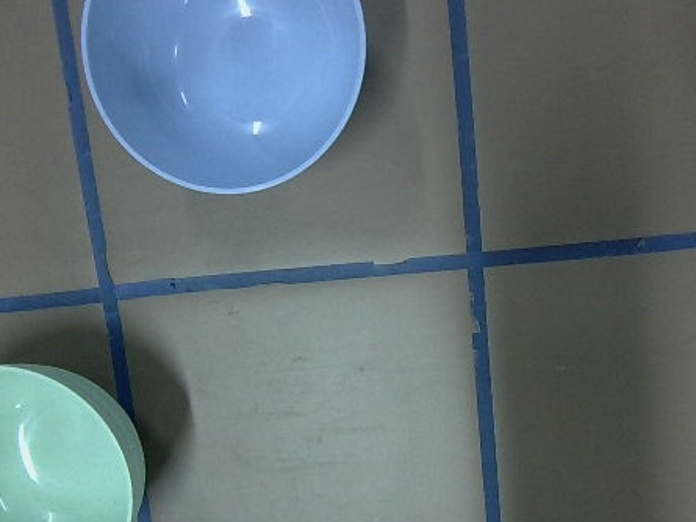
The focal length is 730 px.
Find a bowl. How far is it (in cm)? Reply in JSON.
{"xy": [226, 57], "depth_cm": 43.4}
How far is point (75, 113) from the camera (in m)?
0.459
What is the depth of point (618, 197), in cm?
44.3
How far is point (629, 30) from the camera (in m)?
0.425
